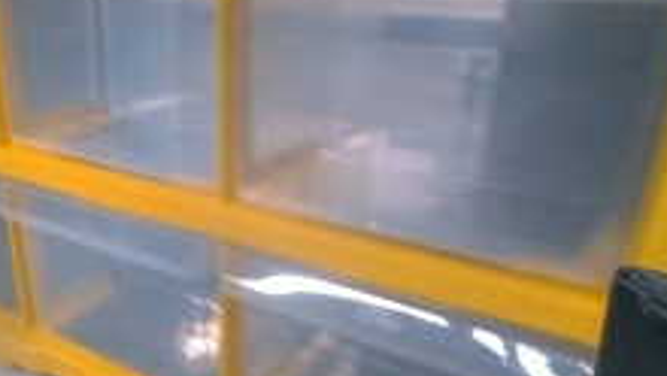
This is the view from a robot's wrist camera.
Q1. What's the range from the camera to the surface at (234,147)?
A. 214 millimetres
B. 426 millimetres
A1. A

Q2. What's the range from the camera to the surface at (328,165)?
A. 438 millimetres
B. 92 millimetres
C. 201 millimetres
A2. C

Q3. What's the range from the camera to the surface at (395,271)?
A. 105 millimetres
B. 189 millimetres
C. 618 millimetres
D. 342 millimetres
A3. B

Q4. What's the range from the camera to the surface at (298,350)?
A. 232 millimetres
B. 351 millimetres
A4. A

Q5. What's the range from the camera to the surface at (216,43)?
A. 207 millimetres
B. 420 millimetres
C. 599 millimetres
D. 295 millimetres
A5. A

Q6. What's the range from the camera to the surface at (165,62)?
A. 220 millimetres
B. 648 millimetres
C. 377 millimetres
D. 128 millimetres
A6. A

